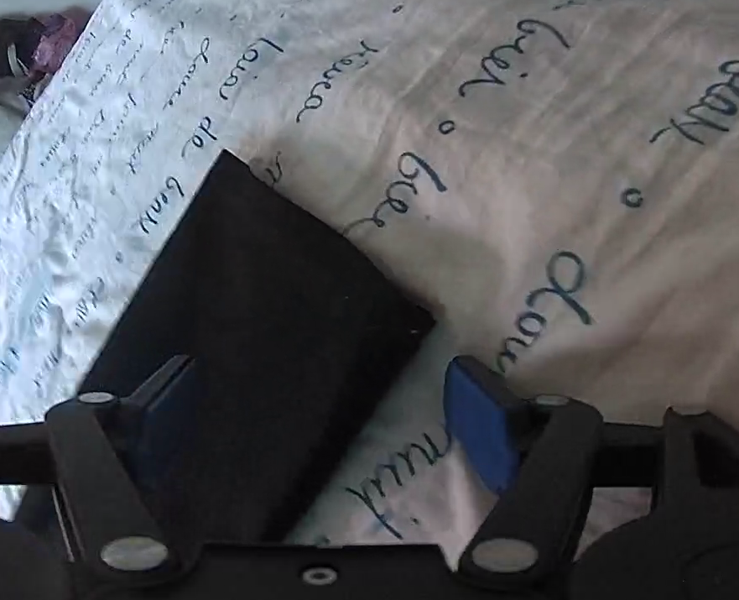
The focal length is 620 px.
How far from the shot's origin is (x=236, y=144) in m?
0.285

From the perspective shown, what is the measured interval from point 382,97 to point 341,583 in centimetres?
19.3

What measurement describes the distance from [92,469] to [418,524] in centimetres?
9.9

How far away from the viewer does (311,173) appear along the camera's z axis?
0.233m

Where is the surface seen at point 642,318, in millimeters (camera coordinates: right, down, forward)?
(61, 5, 131)

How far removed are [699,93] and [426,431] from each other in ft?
0.369

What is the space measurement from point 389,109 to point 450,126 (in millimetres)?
33

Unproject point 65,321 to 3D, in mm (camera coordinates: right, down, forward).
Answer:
(-184, 16, 350)

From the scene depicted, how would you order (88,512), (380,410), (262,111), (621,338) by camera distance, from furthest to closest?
1. (262,111)
2. (380,410)
3. (621,338)
4. (88,512)

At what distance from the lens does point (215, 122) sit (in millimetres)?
309

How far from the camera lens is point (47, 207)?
1.507 feet

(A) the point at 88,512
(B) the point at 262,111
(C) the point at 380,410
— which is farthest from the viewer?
(B) the point at 262,111

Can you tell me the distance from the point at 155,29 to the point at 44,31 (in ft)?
6.649

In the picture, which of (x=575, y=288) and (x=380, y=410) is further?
(x=380, y=410)

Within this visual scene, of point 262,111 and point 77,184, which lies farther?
point 77,184

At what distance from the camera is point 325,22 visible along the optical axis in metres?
0.274

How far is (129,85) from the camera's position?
0.431 m

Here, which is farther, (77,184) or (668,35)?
(77,184)

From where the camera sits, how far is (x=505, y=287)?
6.27 inches

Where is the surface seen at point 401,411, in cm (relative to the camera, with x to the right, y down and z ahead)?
(0.9, 3.0, 16.9)

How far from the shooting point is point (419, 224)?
0.188m

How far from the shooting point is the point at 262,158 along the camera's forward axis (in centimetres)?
26.3

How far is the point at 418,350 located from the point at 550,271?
43 mm
